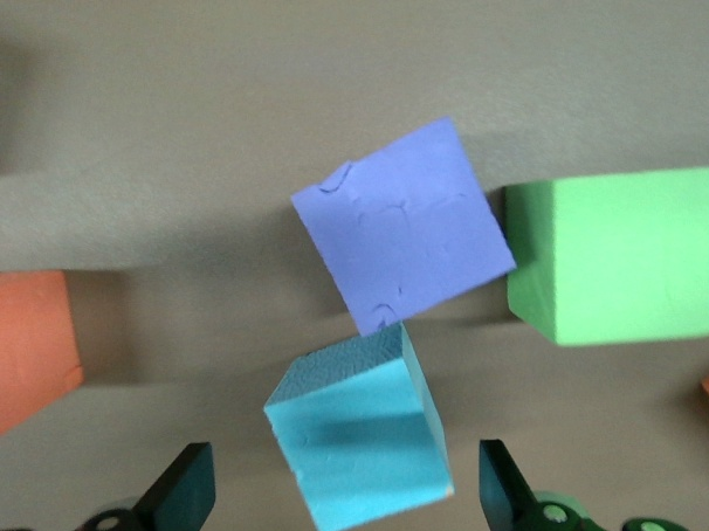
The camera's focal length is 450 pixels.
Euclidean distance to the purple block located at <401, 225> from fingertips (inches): 3.2
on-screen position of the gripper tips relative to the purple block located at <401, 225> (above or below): below
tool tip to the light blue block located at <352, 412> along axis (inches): 0.4
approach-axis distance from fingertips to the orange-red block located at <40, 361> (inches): 2.0
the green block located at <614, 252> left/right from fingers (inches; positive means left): -3.7
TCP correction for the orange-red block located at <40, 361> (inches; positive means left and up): +5.8, +0.6
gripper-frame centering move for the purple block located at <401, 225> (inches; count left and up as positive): -0.8, +3.1
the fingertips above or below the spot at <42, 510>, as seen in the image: above
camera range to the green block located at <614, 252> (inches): 6.2
